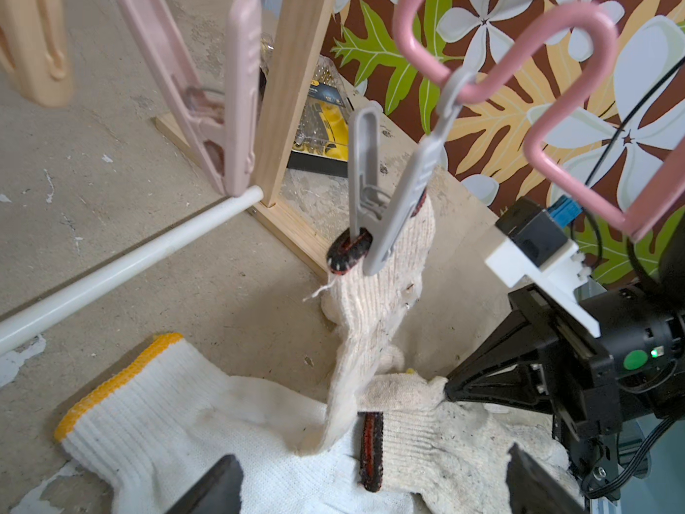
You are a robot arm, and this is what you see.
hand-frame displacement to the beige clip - left by 0.078 metres, then up by 0.103 metres, then forward by 0.025 metres
